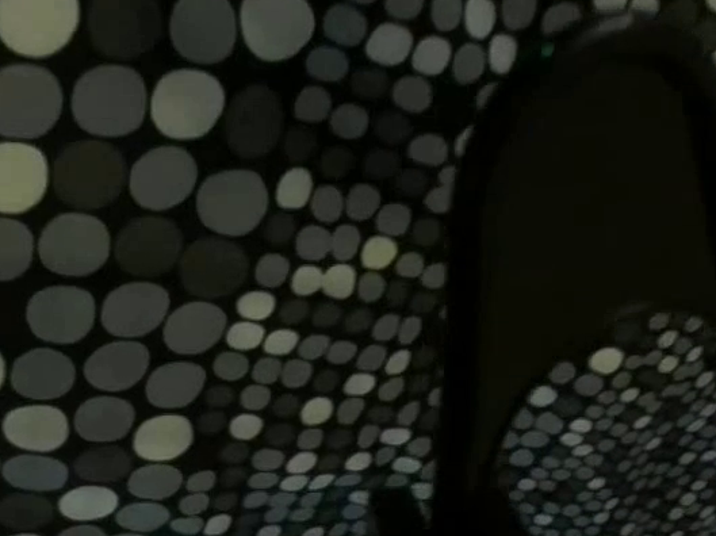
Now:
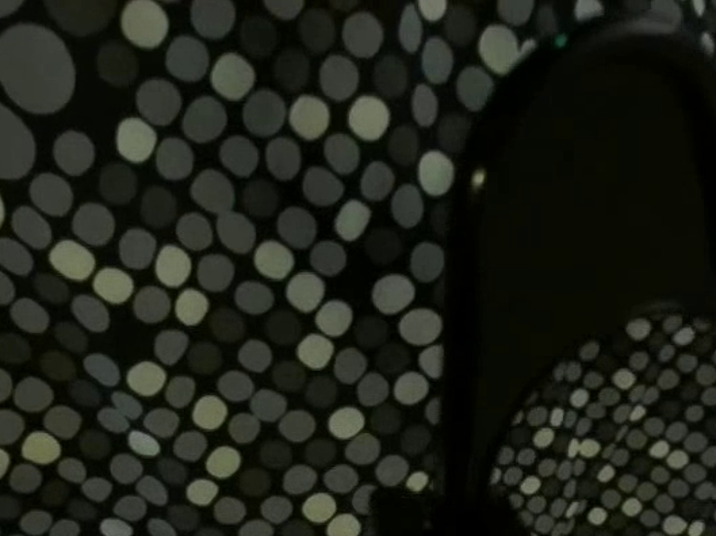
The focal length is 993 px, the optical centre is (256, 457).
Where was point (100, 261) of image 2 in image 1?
[411, 38]
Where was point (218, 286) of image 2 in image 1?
[522, 24]
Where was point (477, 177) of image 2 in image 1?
moved
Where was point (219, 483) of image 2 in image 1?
hidden
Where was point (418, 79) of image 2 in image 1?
out of view
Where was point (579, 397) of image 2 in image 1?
out of view
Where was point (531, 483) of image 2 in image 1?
out of view
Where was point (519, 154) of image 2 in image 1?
moved
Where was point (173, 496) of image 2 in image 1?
hidden
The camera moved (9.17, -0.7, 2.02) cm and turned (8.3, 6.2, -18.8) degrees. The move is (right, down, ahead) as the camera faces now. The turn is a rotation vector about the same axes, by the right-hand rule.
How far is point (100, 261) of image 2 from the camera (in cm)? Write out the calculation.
Same point in image 1: (411, 38)
Lens distortion: small
With the camera's turn undone = (411, 38) rotated by (-8.3, -6.2, 18.8) degrees = (396, 252)
Shift in x = 396 - 100 = 296 px
Pixels from centre = 396 - 256 = 140 px
Depth = (focal length × move right - pixels from centre × move ahead) / shift = (993 × 9.17 - 140 × 2.02) / 296 = (9105.81 - 282.8) / 296 = 8823.01 / 296 = 29.8 cm
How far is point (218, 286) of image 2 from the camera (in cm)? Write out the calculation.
Same point in image 1: (522, 24)
Lens distortion: small
With the camera's turn undone = (522, 24) rotated by (-8.3, -6.2, 18.8) degrees = (495, 276)
Shift in x = 495 - 218 = 277 px
Pixels from centre = 495 - 256 = 239 px
Depth = (focal length × move right - pixels from centre × move ahead) / shift = (993 × 9.17 - 239 × 2.02) / 277 = (9105.81 - 482.78) / 277 = 8623.03 / 277 = 31.1 cm
